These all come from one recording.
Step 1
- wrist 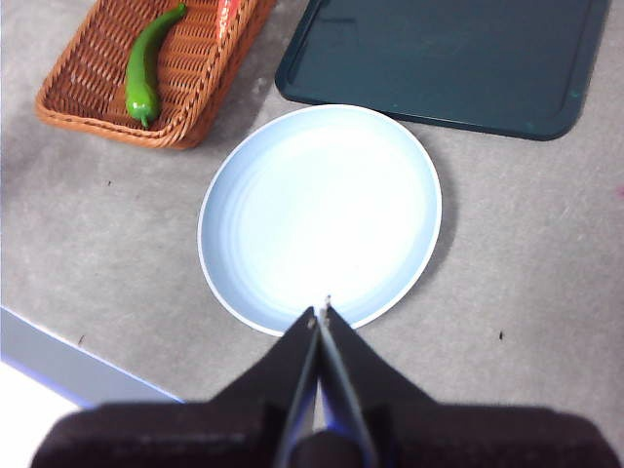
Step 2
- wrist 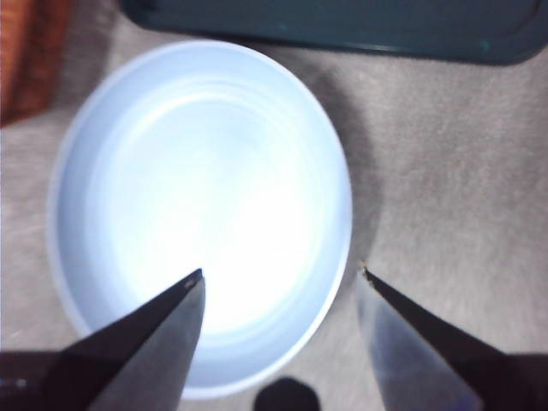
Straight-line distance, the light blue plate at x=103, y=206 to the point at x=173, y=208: fifty-seven millimetres.
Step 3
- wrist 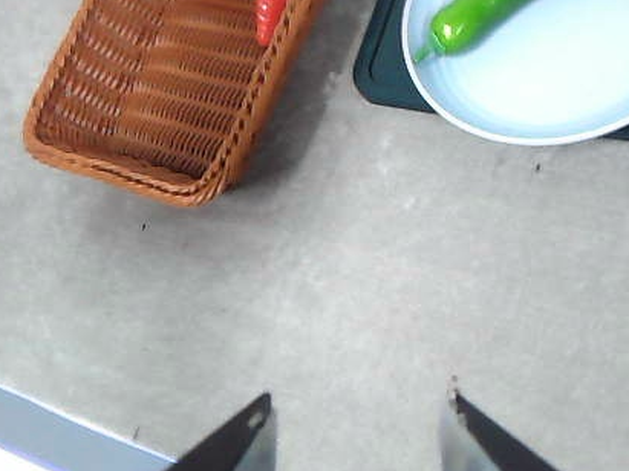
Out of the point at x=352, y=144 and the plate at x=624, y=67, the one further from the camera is the point at x=352, y=144.
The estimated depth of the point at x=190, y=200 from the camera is four hundred fifty-nine millimetres.
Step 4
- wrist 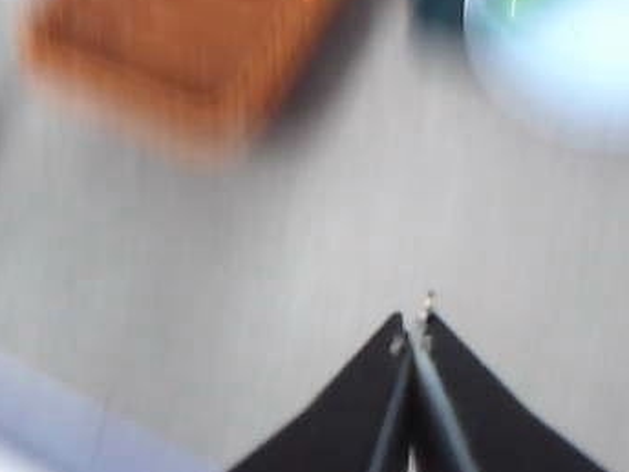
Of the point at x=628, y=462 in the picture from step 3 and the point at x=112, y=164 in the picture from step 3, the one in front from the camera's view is the point at x=628, y=462 in the picture from step 3.
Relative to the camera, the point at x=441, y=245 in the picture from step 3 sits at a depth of four hundred forty-five millimetres.
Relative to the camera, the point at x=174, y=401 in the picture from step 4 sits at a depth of five hundred one millimetres.
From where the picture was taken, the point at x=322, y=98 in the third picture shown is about five hundred twenty-one millimetres away.
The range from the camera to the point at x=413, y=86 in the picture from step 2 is two hundred five millimetres.
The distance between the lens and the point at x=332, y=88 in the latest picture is five hundred thirty-three millimetres.
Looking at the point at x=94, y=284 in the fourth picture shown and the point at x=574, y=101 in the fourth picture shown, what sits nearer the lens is the point at x=574, y=101 in the fourth picture shown.
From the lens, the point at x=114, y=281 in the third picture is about five hundred forty-four millimetres away.
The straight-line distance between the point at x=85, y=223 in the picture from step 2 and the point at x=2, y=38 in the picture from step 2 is one hundred twenty-eight millimetres.
